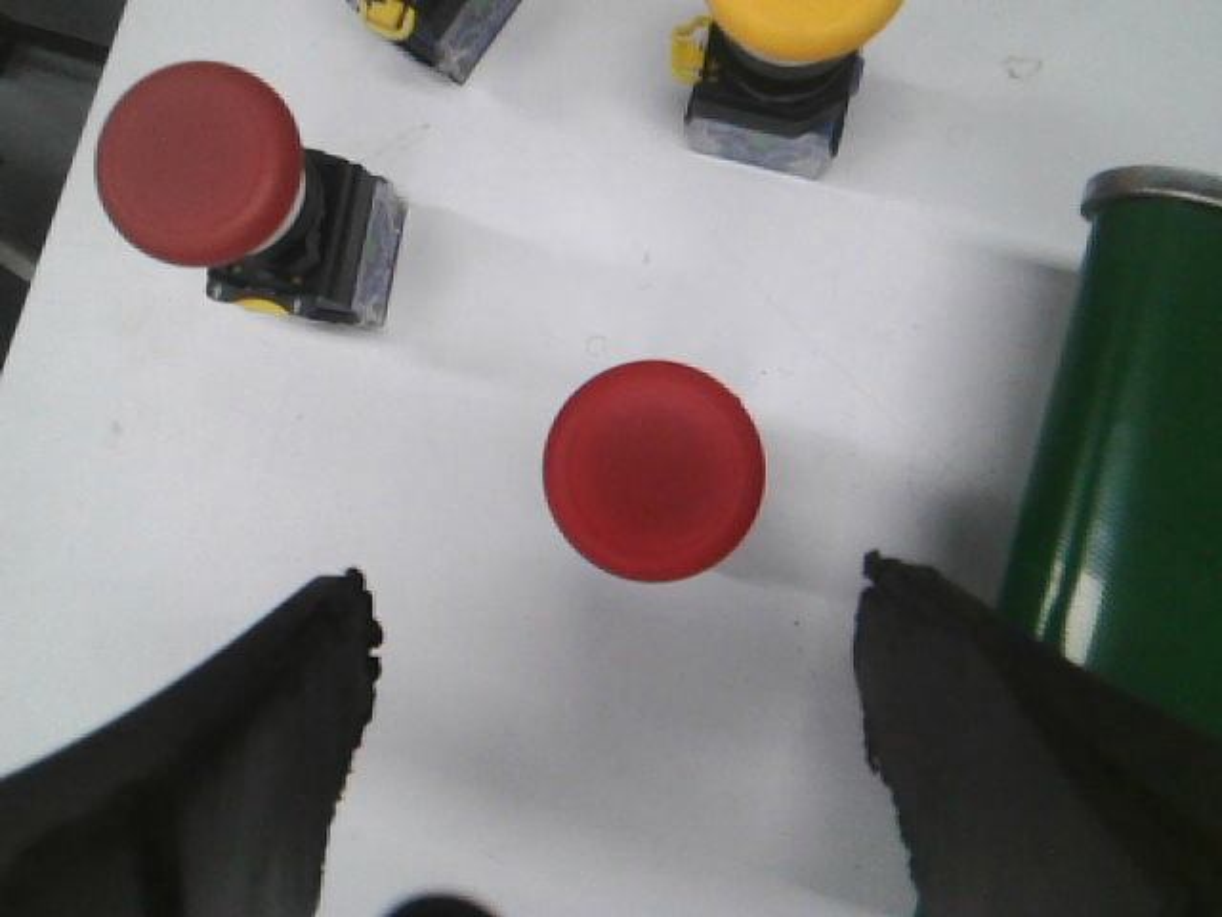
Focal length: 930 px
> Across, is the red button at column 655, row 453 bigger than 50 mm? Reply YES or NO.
NO
